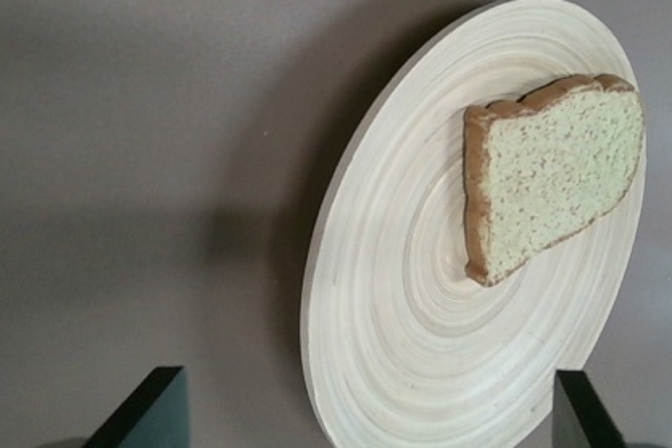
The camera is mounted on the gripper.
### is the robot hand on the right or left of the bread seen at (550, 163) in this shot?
left

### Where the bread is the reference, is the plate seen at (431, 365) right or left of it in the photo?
left

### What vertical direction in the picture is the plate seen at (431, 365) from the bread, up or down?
down

